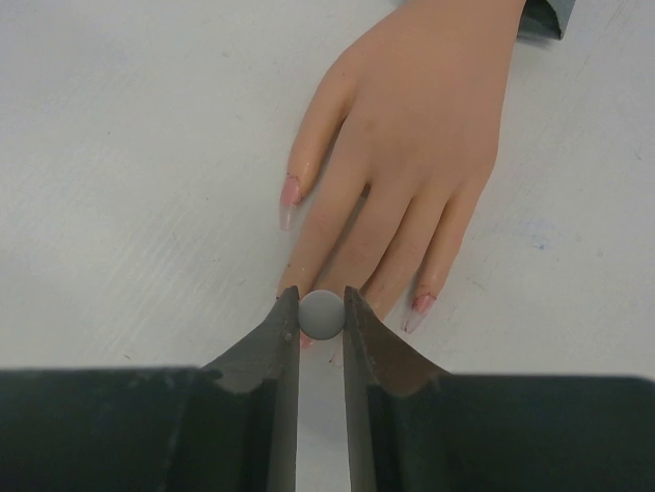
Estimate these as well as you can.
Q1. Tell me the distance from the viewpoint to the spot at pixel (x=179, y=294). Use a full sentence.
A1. From the viewpoint of this photo, the spot at pixel (x=179, y=294) is 7.3 in away.

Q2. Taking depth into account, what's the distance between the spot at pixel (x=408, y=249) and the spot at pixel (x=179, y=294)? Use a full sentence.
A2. The 3D distance between the spot at pixel (x=408, y=249) and the spot at pixel (x=179, y=294) comes to 4.2 in.

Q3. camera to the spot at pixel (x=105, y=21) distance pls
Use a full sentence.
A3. From the lens, the spot at pixel (x=105, y=21) is about 8.4 in away.

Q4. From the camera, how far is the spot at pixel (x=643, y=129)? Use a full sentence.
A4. From the lens, the spot at pixel (x=643, y=129) is about 8.0 in away.

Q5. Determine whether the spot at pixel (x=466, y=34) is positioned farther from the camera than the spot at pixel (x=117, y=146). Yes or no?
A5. no

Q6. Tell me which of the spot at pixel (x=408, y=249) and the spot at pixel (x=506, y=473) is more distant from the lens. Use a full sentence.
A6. Of the two, the spot at pixel (x=408, y=249) and the spot at pixel (x=506, y=473), the farther is the spot at pixel (x=408, y=249).

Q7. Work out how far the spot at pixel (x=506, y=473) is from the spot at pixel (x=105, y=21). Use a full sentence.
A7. The estimated distance from the spot at pixel (x=105, y=21) to the spot at pixel (x=506, y=473) is 10.4 in.

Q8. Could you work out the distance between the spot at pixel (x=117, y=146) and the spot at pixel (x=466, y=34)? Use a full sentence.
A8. Taking depth into account, the spot at pixel (x=117, y=146) and the spot at pixel (x=466, y=34) are 6.7 in apart.

